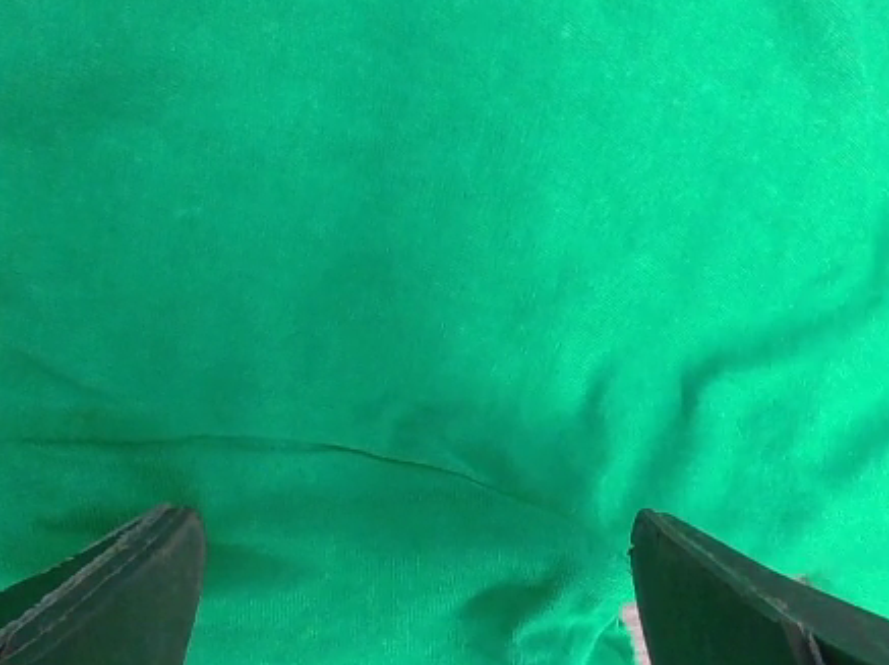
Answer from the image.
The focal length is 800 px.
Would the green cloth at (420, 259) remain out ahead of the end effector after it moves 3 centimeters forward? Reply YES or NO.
YES.
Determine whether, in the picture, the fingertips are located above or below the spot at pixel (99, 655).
Above.
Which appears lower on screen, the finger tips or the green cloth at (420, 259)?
The finger tips.
